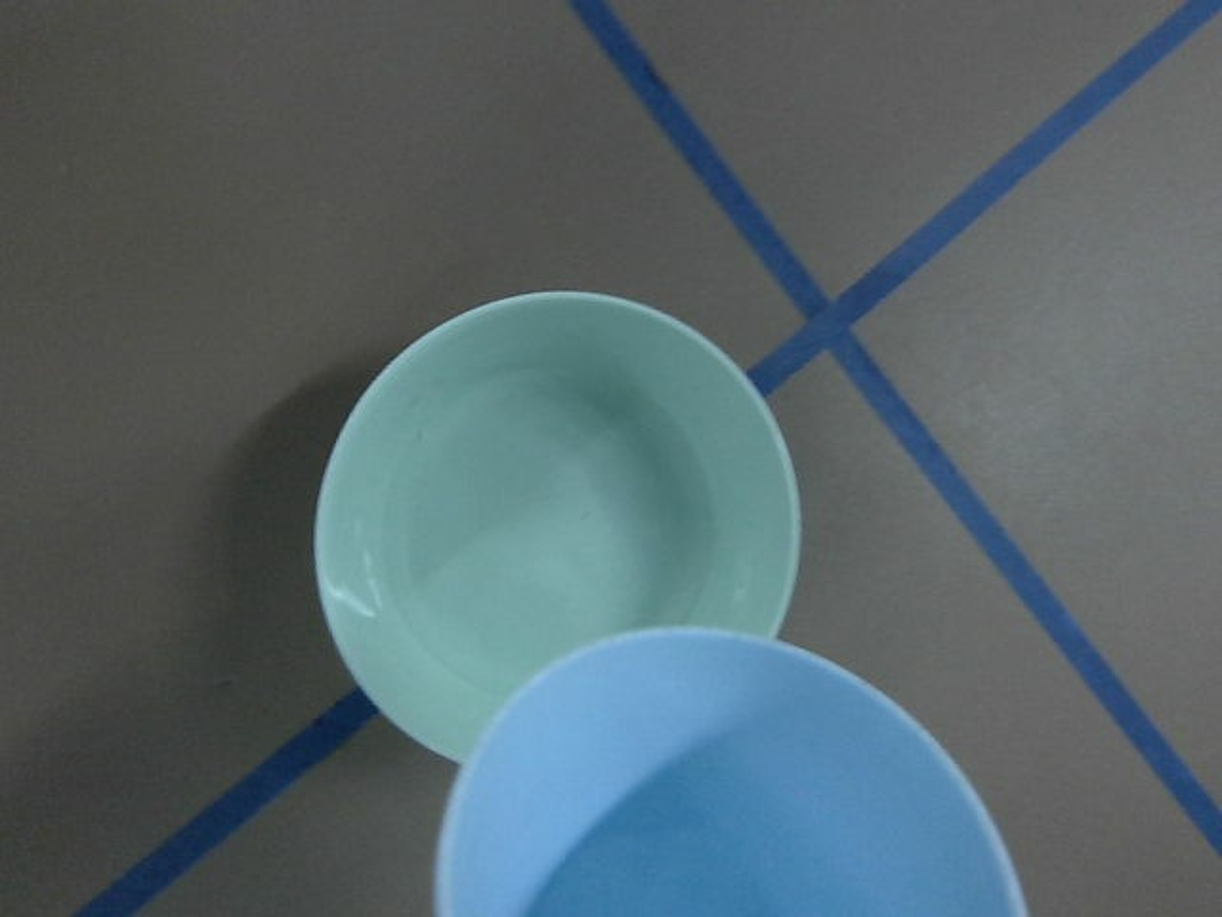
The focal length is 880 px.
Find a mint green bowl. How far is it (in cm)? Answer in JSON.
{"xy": [562, 476], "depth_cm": 25.9}
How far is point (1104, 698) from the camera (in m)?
0.284
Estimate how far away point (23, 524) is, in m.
0.240
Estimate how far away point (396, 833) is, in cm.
24.7
